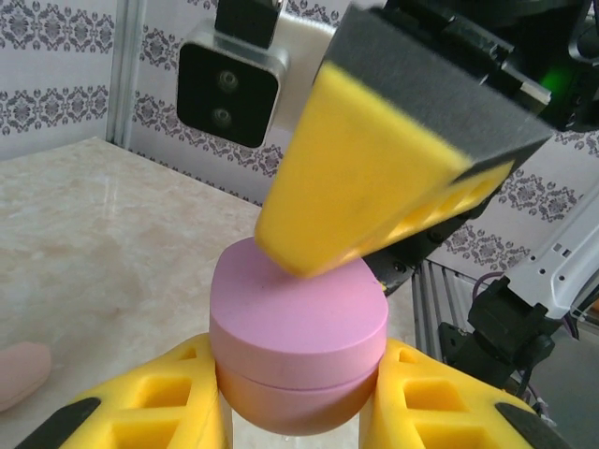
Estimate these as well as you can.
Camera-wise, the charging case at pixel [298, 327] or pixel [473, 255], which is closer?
The charging case at pixel [298, 327].
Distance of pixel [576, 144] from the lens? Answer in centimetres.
63cm.
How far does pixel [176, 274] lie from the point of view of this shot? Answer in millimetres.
491mm.
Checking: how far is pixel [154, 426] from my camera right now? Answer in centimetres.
6cm.
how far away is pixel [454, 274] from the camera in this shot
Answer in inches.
30in.
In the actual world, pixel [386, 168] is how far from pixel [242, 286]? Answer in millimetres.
38mm.
